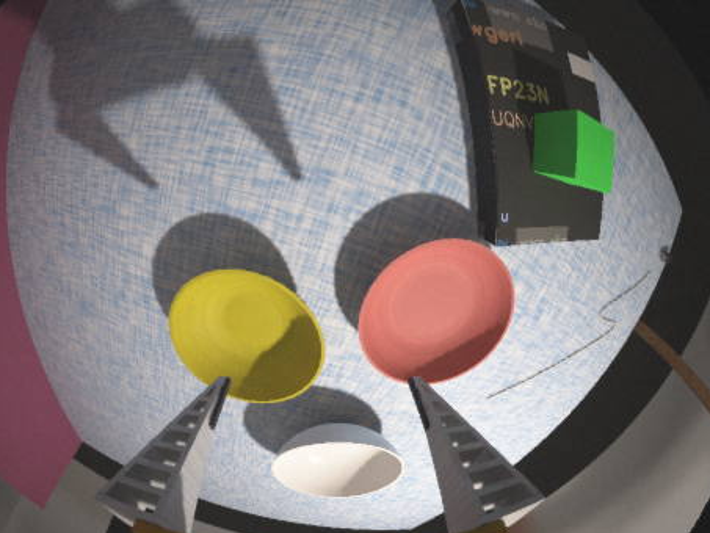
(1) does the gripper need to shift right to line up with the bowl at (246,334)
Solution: No.
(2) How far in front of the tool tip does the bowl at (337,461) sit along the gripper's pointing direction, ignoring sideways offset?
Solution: 11.5 cm.
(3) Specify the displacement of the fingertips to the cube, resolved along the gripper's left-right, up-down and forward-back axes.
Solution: To get to the cube: 16.1 cm right, 14.0 cm up and 2.6 cm forward.
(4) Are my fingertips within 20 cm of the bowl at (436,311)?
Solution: Yes.
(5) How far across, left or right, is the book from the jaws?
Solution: 13.8 cm right, more or less.
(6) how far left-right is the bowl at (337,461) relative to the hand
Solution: My estimate is 2.6 cm right.
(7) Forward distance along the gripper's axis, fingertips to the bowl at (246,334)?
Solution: 11.7 cm in the pointing direction.
